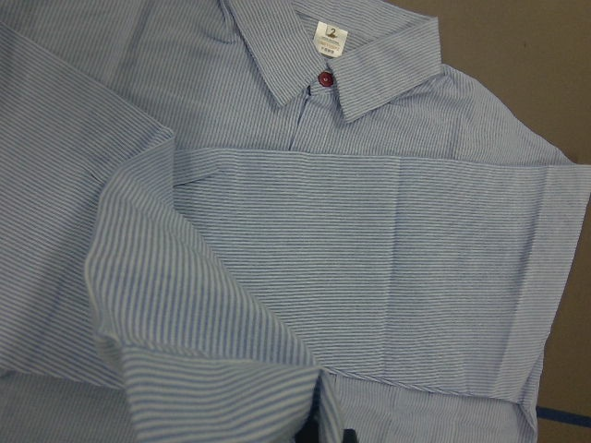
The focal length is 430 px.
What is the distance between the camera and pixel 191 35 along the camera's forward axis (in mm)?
317

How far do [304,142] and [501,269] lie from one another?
208 mm

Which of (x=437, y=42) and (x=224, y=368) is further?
(x=437, y=42)

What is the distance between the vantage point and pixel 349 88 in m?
0.348

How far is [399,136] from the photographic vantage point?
0.360 m

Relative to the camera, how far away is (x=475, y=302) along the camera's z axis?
37.1 cm

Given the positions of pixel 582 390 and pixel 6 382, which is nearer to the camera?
pixel 6 382

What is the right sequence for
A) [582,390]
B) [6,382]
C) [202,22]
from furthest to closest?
[582,390], [202,22], [6,382]

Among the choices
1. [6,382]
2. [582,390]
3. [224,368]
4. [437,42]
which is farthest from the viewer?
[582,390]

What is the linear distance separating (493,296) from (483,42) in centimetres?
22.5

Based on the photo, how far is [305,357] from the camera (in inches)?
6.75

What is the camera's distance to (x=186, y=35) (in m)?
0.316

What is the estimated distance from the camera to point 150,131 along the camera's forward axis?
0.306 m

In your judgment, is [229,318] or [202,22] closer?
[229,318]

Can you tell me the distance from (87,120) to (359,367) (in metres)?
0.271

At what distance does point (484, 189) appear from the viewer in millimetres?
376

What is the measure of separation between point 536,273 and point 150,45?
374mm

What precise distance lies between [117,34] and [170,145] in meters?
0.088

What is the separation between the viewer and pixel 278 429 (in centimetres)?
14.3

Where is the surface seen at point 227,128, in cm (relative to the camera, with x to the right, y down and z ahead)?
(-5.1, -7.1, 32.1)

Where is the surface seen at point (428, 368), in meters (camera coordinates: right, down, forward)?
(0.110, 0.120, 0.355)

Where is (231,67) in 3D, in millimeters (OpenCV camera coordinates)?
(-49, -118, 324)

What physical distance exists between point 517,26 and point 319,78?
0.666 ft
